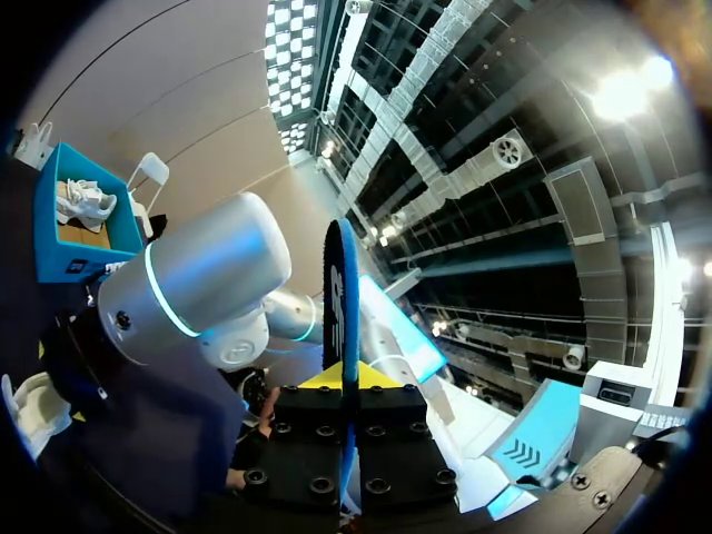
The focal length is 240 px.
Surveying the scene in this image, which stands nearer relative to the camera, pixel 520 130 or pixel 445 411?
pixel 445 411

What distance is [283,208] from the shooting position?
7.743ft

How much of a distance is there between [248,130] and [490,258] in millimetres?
5152

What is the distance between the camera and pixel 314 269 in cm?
227.0

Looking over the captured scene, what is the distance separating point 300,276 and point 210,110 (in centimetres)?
187.3

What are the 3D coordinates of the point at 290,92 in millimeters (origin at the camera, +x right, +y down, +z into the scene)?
(-1660, -4740, 4727)

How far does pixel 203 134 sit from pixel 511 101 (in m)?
4.258

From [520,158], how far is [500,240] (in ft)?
7.165

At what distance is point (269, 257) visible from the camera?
173 millimetres

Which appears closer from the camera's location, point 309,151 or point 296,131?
point 296,131

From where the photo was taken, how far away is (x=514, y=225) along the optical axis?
4.032 meters

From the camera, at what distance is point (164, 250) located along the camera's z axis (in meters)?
0.139

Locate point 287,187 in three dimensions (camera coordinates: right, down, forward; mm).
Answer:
(-733, -940, 2419)

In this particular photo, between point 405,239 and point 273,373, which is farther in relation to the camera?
point 405,239

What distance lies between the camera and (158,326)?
0.133 metres

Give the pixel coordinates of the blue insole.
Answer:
[339, 292]

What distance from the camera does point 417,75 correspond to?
3.094m

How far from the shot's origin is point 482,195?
4349 millimetres
